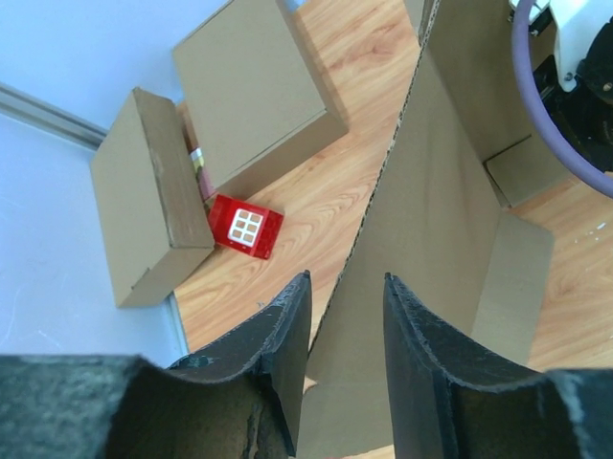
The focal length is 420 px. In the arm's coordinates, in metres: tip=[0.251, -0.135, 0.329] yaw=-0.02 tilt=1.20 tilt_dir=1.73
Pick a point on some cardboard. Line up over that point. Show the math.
Cardboard: at (441, 238)
Going straight down, the gripper lands at: (475, 326)
Offset right in the picture ≈ 0.004 m
Offset up in the picture ≈ 0.052 m
Picture right, in the arm's axes = (cos(yaw), sin(yaw)) = (cos(-0.02), sin(-0.02)) = (1.000, -0.020)
Picture up, in the arm's axes = (-sin(yaw), cos(yaw)) = (0.020, 1.000)
Move = offset right * picture right + offset up * picture up = 0.004 * (1.000, -0.020) + 0.052 * (0.020, 1.000) = (0.005, 0.052) m
New position = tip + move = (0.251, -0.135) + (0.005, 0.052) = (0.256, -0.083) m
Length of the move = sqrt(0.005^2 + 0.052^2) = 0.052 m
Already lined up (within 0.02 m)? 0.052 >= 0.02, so no
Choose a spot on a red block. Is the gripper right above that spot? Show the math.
Red block: at (246, 224)
Going straight down, the gripper lands at: (475, 326)
Offset right in the picture ≈ -0.281 m
Offset up in the picture ≈ 0.133 m
Picture right, in the arm's axes = (cos(yaw), sin(yaw)) = (cos(-0.02), sin(-0.02)) = (1.000, -0.020)
Picture up, in the arm's axes = (-sin(yaw), cos(yaw)) = (0.020, 1.000)
Move = offset right * picture right + offset up * picture up = -0.281 * (1.000, -0.020) + 0.133 * (0.020, 1.000) = (-0.278, 0.139) m
New position = tip + move = (0.251, -0.135) + (-0.278, 0.139) = (-0.027, 0.004) m
Length of the move = sqrt((-0.278)^2 + 0.139^2) = 0.311 m
Lined up (within 0.02 m)? 0.311 >= 0.02, so no
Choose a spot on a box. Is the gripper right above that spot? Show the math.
Box: at (159, 241)
Going straight down, the gripper lands at: (475, 326)
Offset right in the picture ≈ -0.358 m
Offset up in the picture ≈ 0.101 m
Picture right, in the arm's axes = (cos(yaw), sin(yaw)) = (cos(-0.02), sin(-0.02)) = (1.000, -0.020)
Picture up, in the arm's axes = (-sin(yaw), cos(yaw)) = (0.020, 1.000)
Move = offset right * picture right + offset up * picture up = -0.358 * (1.000, -0.020) + 0.101 * (0.020, 1.000) = (-0.356, 0.108) m
New position = tip + move = (0.251, -0.135) + (-0.356, 0.108) = (-0.105, -0.027) m
Length of the move = sqrt((-0.356)^2 + 0.108^2) = 0.372 m
Lined up (within 0.02 m)? 0.372 >= 0.02, so no
